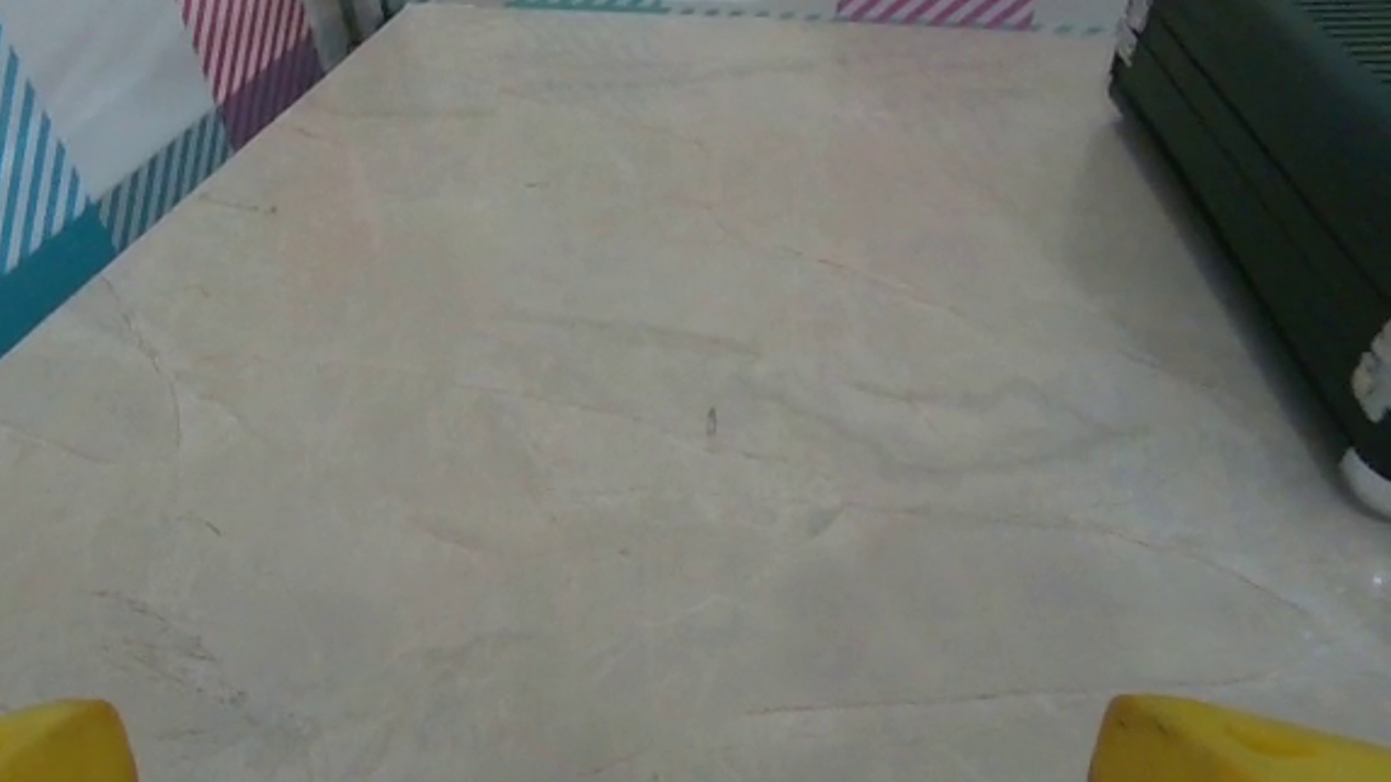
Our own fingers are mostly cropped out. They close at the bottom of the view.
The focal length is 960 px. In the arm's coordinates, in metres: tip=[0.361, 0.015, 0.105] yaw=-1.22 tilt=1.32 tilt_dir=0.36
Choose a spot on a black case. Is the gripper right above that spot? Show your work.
Black case: at (1253, 40)
Going straight down, the gripper lands: below the picture
Gap right in the picture ≈ 0.173 m
Gap up in the picture ≈ 0.202 m
Picture right, in the arm's axes = (cos(yaw), sin(yaw)) = (cos(-1.22), sin(-1.22)) = (0.344, -0.939)
Picture up, in the arm's axes = (-sin(yaw), cos(yaw)) = (0.939, 0.344)
Move = gap right × picture right + gap up × picture up = 0.173 × (0.344, -0.939) + 0.202 × (0.939, 0.344) = (0.249, -0.093) m
Target = tip + move = (0.361, 0.015) + (0.249, -0.093) = (0.610, -0.078) m
Length of the move = √(0.249² + (-0.093)²) = 0.266 m
Lined up (within 0.02 m)? 0.266 ≥ 0.02, so no
